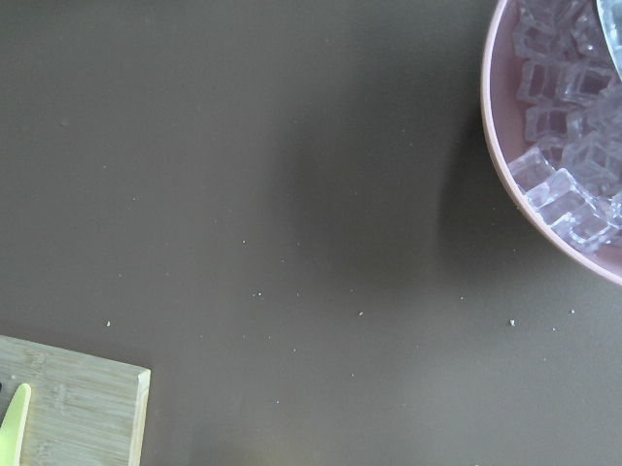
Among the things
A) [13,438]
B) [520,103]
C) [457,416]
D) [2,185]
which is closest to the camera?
[520,103]

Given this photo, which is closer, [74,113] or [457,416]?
[457,416]

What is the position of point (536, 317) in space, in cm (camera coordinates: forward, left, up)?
(29.2, -14.6, -5.6)

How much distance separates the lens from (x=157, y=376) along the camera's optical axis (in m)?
0.34

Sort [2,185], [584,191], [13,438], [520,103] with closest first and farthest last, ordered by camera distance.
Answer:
[584,191] < [520,103] < [13,438] < [2,185]

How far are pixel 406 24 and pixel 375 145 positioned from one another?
0.08m

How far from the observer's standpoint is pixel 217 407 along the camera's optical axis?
33.1 centimetres

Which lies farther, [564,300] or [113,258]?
[113,258]

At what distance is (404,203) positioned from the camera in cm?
30.6

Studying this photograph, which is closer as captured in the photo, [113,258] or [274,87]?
[274,87]

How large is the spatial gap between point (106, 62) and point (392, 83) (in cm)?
21.8

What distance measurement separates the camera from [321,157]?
1.036 feet

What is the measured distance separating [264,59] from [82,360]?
0.26 metres

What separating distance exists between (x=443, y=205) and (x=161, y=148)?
0.21m

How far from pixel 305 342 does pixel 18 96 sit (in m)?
0.30

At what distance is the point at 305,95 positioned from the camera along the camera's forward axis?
1.042 ft

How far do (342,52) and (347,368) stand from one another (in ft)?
0.72

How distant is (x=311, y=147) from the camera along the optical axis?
31.7 cm

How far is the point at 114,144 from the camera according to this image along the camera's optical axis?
344mm

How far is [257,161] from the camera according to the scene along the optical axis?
0.32 m

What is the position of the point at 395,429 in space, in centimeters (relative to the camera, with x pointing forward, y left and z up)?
(30.8, -5.7, -13.6)

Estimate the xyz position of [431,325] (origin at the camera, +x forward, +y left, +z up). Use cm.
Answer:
(30.3, -8.0, -6.4)

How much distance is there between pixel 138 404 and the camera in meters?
0.33
